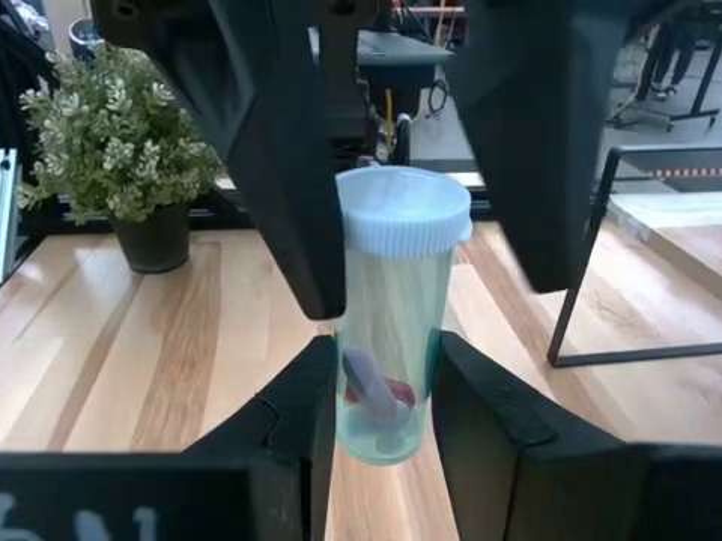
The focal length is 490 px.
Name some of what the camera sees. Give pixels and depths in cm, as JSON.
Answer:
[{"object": "pale green medicine bottle", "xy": [393, 307], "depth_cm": 8.7}]

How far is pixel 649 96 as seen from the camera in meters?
4.358

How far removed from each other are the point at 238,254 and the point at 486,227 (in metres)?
0.314

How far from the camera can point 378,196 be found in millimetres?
85

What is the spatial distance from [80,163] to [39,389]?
0.189 meters

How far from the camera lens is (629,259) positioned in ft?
1.884

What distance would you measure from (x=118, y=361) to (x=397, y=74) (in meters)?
0.810

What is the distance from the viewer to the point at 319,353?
0.094 m

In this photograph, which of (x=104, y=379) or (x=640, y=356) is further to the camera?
(x=640, y=356)

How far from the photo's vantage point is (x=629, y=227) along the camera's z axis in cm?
31.5

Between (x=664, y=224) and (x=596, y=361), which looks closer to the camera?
(x=664, y=224)

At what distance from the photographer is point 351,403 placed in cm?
9.9

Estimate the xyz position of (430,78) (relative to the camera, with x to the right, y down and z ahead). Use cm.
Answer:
(14.0, -39.1, 100.1)

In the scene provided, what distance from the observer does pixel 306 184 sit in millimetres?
82

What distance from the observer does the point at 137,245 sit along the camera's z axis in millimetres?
486

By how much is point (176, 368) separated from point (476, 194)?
473 millimetres

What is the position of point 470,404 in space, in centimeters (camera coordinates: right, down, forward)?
(1.7, 2.2, 8.0)

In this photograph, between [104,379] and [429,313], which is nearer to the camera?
[429,313]
